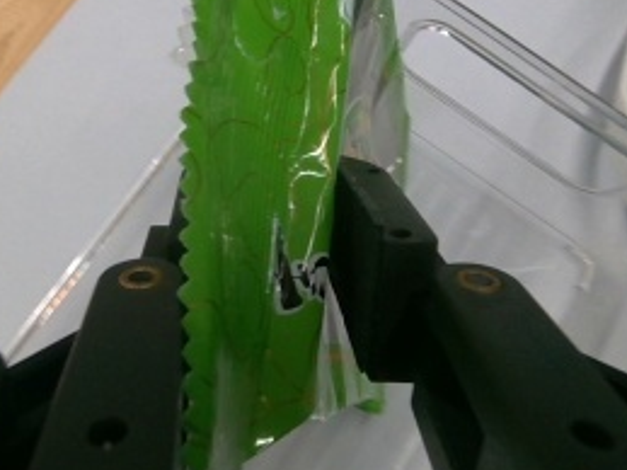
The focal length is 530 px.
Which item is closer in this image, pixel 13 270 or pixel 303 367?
pixel 303 367

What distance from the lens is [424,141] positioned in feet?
0.748

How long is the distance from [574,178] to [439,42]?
3.22 inches

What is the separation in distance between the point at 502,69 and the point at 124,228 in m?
0.176

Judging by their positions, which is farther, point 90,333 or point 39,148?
point 39,148

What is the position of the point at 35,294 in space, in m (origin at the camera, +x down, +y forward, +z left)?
(0.023, 0.193, 0.108)

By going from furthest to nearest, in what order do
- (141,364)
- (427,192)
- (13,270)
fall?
(427,192) > (13,270) > (141,364)

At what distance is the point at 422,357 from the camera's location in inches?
3.32

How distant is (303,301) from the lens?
3.57 inches

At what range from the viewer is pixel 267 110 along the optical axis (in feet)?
0.271

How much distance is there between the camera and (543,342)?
0.228 feet

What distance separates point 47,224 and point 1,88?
0.237 feet

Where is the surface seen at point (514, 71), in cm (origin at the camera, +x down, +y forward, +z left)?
(-7.2, 24.1, -8.7)

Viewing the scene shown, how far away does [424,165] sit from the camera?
0.226 metres

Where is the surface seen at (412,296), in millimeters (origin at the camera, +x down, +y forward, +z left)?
(9, 84, -15)

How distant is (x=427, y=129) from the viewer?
0.229m

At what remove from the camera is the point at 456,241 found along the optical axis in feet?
0.734

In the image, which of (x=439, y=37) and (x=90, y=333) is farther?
(x=439, y=37)

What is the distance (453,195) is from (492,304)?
156 mm

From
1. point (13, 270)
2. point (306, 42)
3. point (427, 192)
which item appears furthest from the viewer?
point (427, 192)

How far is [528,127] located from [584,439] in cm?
20.2

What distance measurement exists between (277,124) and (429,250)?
0.100ft

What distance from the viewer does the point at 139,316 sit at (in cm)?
6.8
